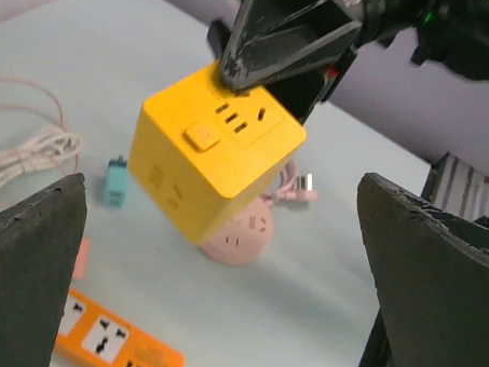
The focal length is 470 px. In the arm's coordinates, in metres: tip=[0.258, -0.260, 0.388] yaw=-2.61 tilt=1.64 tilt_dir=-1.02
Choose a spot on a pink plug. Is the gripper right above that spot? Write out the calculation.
Pink plug: at (233, 247)
Going straight down, the gripper lands: below the image
Offset right in the image ≈ 0.108 m
Offset up in the image ≈ 0.190 m
Image right, in the arm's axes = (cos(yaw), sin(yaw)) = (cos(-2.61), sin(-2.61)) = (-0.862, -0.507)
Image up, in the arm's axes = (-sin(yaw), cos(yaw)) = (0.507, -0.862)
Move = offset right × image right + offset up × image up = 0.108 × (-0.862, -0.507) + 0.190 × (0.507, -0.862) = (0.003, -0.219) m
New position = tip + move = (0.258, -0.260) + (0.003, -0.219) = (0.261, -0.479) m
Length of the move = √(0.003² + (-0.219)²) = 0.219 m
Lined up (within 0.02 m)? 0.219 ≥ 0.02, so no
